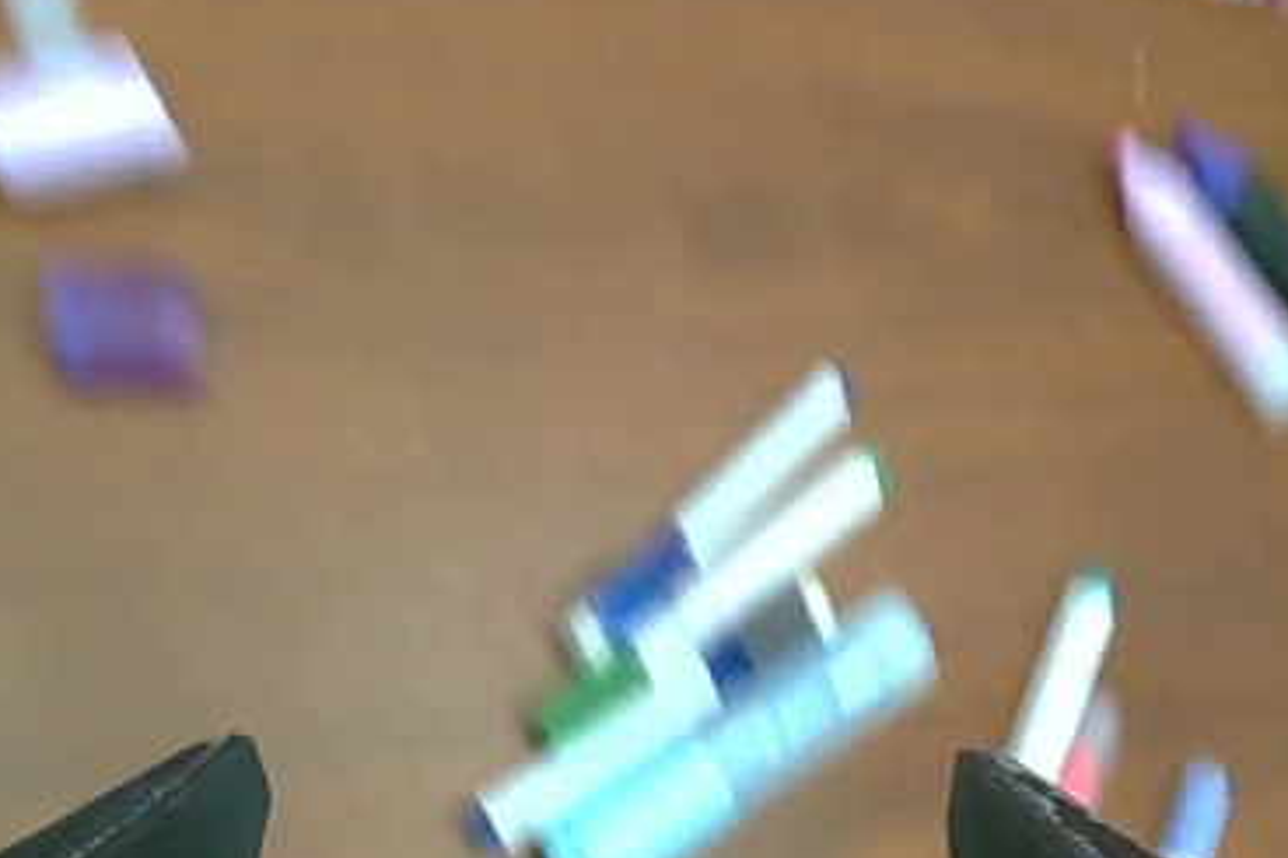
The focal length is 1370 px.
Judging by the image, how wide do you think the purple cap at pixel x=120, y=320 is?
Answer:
approx. 3.5 cm
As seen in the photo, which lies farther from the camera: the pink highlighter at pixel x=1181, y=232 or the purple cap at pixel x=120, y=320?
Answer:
the pink highlighter
